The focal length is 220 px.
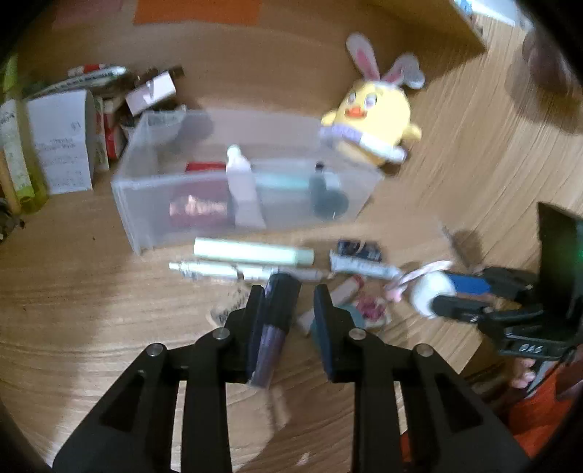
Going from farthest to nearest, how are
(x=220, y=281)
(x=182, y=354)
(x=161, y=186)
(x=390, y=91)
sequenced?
(x=390, y=91), (x=220, y=281), (x=161, y=186), (x=182, y=354)

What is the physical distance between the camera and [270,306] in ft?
0.487

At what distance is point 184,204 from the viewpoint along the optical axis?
157mm

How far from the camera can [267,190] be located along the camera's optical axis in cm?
18.3

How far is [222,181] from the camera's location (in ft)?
0.509

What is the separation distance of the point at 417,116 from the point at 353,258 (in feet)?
1.155

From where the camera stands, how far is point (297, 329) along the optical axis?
0.164 metres

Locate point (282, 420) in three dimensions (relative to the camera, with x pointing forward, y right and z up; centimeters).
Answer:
(11.2, -0.6, -12.2)

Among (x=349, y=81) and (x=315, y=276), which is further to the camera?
(x=349, y=81)

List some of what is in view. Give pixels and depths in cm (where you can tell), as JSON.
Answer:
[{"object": "silver pen", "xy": [218, 271], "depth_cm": 17.3}, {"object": "clear plastic bin", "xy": [145, 203]}, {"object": "dark bottle", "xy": [321, 189], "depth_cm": 21.0}, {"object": "black cap", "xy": [282, 301], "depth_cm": 15.2}, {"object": "white tube", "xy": [242, 182], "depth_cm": 16.6}, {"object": "pale green tube", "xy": [251, 253], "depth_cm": 19.0}]

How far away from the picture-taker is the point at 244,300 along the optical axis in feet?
0.547

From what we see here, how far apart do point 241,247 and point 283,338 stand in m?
0.086

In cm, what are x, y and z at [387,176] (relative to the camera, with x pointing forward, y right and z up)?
(42.9, 20.1, 12.4)

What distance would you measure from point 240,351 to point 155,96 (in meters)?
0.326

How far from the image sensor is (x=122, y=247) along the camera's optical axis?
166 millimetres

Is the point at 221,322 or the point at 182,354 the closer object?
the point at 182,354

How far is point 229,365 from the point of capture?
67 millimetres

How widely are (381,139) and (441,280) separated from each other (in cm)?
27.1
